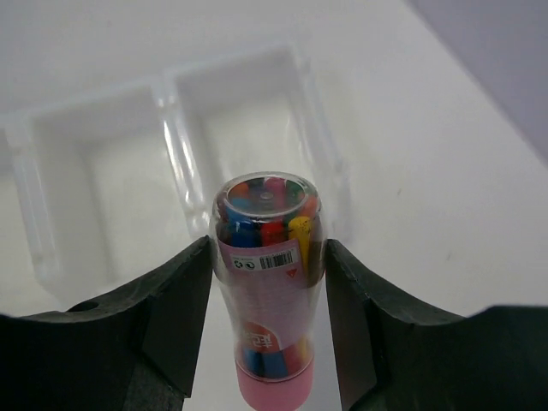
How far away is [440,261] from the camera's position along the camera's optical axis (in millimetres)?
333

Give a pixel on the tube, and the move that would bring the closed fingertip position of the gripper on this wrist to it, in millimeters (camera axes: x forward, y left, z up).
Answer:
[267, 282], offset (-21, 0, -11)

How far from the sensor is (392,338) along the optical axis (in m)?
0.06

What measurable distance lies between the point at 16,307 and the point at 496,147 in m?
0.51

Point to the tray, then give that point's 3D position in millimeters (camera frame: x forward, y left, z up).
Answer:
(171, 137), at (263, 86, 52)

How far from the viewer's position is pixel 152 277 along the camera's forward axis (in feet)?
0.32

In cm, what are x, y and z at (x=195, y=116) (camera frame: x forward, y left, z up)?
(32.5, 8.3, 8.4)

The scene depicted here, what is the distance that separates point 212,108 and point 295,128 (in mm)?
85

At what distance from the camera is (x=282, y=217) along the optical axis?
0.12 metres

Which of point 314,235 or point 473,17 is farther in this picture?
point 473,17

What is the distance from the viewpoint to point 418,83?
0.36m

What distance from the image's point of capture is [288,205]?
0.13 metres

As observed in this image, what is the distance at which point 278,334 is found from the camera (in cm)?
14.2

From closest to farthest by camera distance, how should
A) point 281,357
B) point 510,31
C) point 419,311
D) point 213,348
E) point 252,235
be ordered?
point 419,311 < point 252,235 < point 281,357 < point 213,348 < point 510,31

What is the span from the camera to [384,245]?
1.095ft

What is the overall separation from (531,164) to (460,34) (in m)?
0.16

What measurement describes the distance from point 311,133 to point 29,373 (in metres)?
0.26

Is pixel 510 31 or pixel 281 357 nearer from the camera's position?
pixel 281 357

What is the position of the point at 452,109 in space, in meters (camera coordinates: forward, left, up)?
(0.353, -0.181, 0.099)
